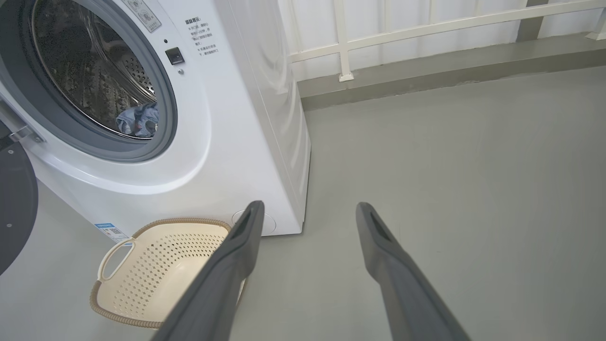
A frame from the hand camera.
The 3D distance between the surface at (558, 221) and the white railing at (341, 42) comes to 947 mm.
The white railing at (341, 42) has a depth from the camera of 1017 mm.
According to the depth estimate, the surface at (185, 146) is 444 mm from the camera.
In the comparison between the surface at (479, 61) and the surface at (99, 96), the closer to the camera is the surface at (99, 96).
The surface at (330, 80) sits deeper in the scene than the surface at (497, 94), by 292 mm.
